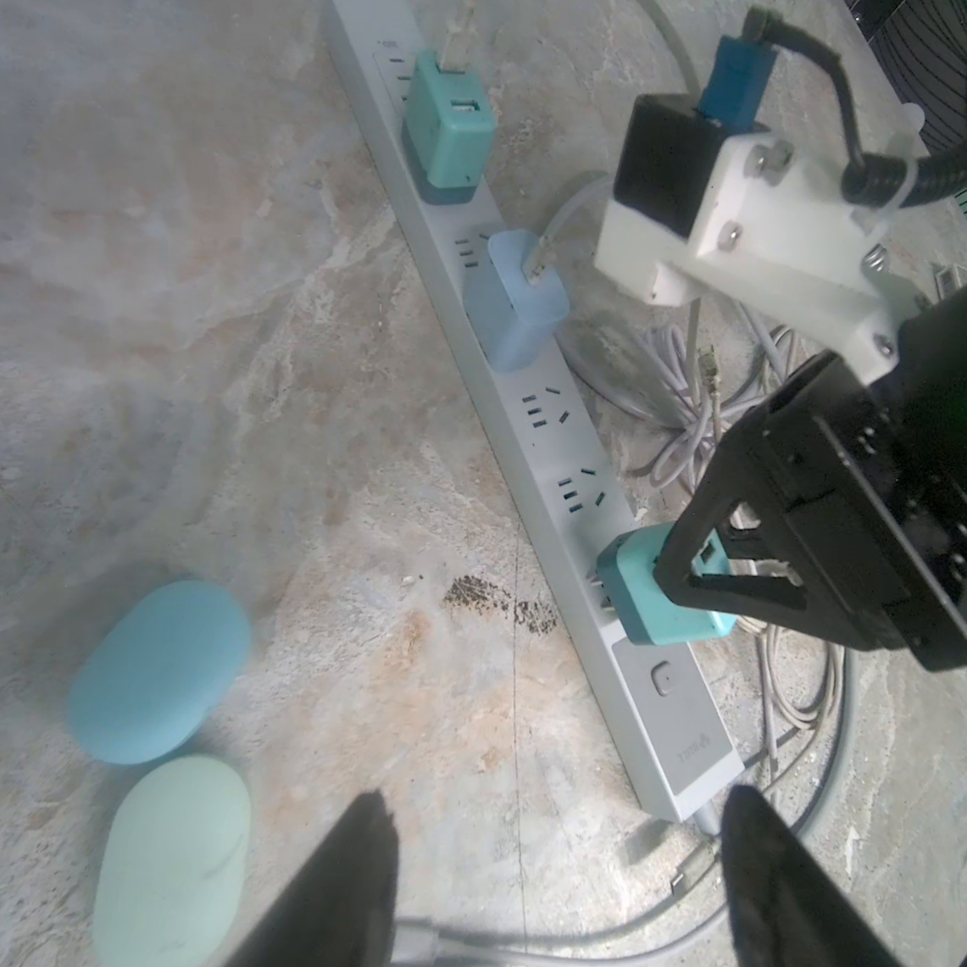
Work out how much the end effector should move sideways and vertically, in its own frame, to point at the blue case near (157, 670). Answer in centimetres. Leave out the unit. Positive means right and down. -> [-13.5, 5.2]
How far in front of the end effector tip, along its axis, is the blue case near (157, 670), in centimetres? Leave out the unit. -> 8.4
